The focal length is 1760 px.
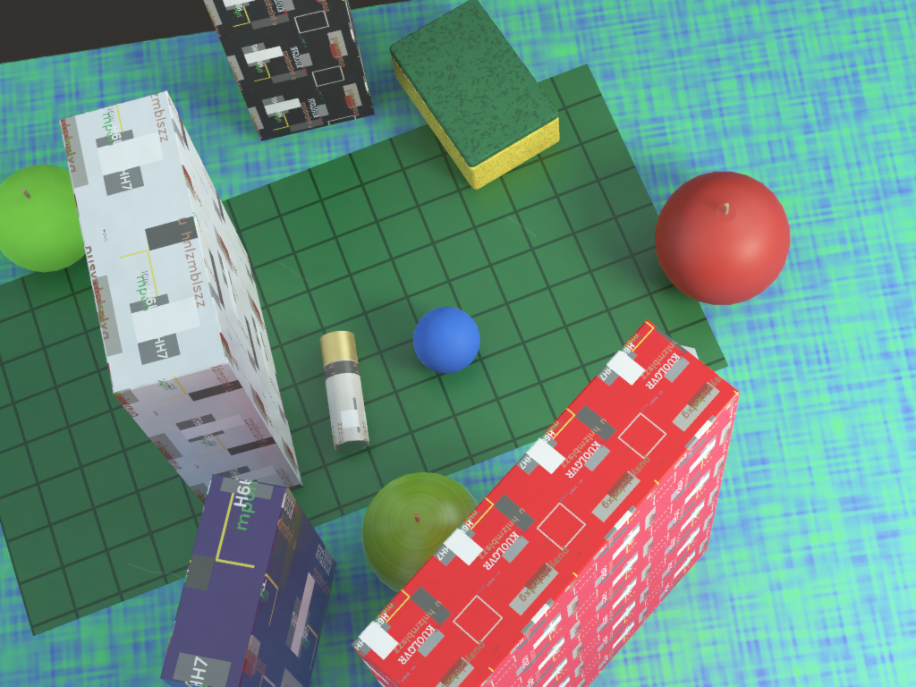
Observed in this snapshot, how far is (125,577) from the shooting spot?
1.037 metres

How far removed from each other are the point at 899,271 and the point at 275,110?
0.395 metres

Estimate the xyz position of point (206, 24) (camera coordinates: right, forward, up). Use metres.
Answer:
(-0.240, 1.679, 0.304)

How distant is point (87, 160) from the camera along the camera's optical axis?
2.909ft

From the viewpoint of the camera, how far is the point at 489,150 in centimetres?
107.2

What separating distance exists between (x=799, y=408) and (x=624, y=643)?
175 millimetres

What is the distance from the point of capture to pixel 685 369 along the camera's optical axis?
75.6 centimetres

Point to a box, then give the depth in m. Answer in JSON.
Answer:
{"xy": [176, 298], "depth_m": 0.856}

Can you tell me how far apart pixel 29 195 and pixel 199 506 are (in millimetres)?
213

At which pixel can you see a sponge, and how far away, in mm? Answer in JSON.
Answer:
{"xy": [475, 93], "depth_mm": 1086}

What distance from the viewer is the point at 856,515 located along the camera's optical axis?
3.328 ft

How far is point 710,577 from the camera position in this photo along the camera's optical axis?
3.310 ft

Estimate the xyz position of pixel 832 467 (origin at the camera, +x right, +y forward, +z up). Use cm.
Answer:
(21.8, 102.5, -7.2)

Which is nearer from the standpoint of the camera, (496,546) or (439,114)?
(496,546)

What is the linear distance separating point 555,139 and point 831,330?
0.208 meters

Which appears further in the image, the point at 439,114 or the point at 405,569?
the point at 439,114

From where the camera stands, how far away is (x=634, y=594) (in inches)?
35.39

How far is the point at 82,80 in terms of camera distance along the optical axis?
45.57 inches

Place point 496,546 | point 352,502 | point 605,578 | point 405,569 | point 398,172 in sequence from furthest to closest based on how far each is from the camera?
point 398,172 → point 352,502 → point 405,569 → point 605,578 → point 496,546
